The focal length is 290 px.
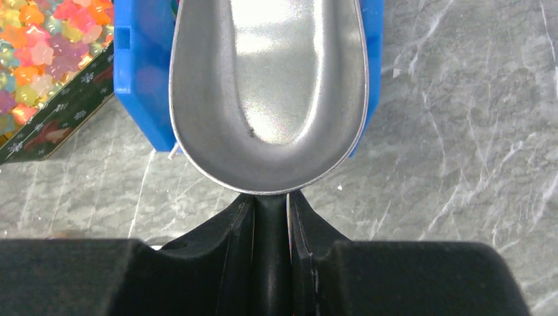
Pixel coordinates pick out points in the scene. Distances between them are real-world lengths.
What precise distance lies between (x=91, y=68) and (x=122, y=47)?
8.4 cm

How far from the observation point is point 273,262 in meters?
0.11

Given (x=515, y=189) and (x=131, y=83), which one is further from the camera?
(x=515, y=189)

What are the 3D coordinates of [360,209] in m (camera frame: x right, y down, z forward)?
(0.075, 0.051, 0.280)

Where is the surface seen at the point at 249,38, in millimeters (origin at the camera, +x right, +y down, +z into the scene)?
(-19, -65, 157)

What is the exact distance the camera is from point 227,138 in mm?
149

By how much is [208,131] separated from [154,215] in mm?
179

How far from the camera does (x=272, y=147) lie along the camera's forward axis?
0.520ft

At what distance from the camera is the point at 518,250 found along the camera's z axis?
28.4 cm

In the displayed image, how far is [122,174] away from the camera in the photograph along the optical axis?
0.28 metres

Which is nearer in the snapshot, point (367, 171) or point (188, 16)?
point (188, 16)

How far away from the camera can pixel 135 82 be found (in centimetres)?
16.5

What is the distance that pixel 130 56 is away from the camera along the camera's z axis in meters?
0.16

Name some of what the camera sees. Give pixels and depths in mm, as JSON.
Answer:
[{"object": "metal scoop", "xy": [270, 92], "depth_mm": 158}]

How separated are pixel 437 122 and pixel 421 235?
11.2 centimetres

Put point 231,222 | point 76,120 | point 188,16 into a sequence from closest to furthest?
point 231,222, point 188,16, point 76,120

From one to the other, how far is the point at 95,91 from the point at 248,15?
0.17m

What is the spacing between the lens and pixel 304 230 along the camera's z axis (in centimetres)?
8.7
